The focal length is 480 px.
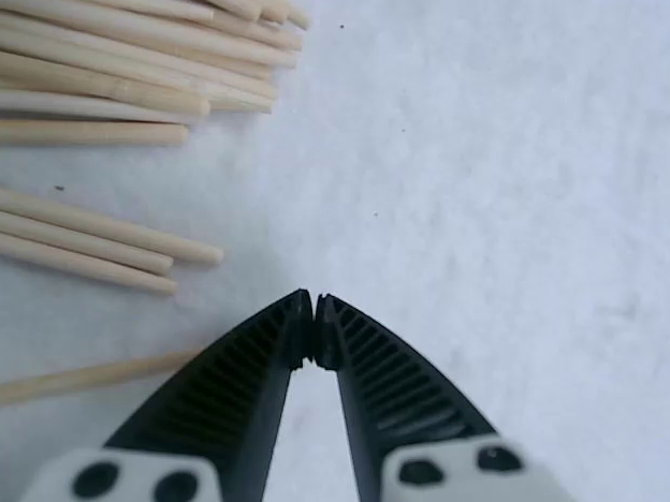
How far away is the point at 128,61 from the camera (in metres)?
0.15

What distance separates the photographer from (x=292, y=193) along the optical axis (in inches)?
6.63

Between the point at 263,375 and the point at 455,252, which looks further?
the point at 455,252

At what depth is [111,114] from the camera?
0.15 m

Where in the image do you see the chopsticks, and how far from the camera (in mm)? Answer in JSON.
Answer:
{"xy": [102, 92], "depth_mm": 147}

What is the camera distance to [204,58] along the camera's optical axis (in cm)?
15.8

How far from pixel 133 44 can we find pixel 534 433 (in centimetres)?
19.7

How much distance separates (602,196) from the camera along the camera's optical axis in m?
0.20

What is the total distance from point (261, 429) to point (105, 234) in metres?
0.08

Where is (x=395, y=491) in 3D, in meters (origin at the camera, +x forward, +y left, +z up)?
(0.076, -0.009, -0.038)

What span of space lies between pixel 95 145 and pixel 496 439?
0.462 feet

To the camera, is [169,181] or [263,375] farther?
[169,181]

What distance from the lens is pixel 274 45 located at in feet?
0.54

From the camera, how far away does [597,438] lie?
192 millimetres

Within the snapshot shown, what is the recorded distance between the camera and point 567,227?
0.644ft

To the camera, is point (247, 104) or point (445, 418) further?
point (247, 104)

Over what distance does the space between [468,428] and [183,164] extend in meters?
0.12

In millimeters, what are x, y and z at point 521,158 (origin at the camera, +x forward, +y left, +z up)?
(192, -74, 37)
